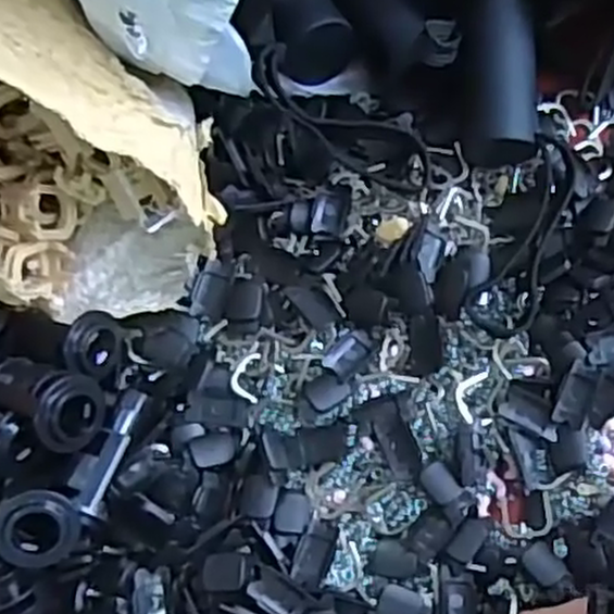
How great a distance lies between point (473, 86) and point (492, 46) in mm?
17

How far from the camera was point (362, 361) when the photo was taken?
0.314m

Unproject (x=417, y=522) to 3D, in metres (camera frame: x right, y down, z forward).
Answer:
(0.042, 0.080, 0.292)

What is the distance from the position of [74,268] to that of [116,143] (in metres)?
0.070

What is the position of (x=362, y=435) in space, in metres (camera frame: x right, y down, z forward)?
(0.022, 0.050, 0.307)

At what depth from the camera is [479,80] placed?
317 mm

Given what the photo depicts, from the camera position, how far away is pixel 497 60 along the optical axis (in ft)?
1.031

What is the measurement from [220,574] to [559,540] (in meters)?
0.125

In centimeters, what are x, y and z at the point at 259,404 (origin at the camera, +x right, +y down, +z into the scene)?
(-1.7, 3.9, 31.9)

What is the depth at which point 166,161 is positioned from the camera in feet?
0.966

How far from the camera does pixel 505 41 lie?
1.028 feet

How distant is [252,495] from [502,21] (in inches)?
8.13

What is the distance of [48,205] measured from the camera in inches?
13.31

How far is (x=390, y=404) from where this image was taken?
0.307 metres

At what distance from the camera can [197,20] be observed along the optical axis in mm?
272

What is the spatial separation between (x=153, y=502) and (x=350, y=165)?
5.90 inches

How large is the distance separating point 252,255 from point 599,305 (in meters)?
0.139

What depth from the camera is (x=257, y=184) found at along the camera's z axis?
0.329 metres
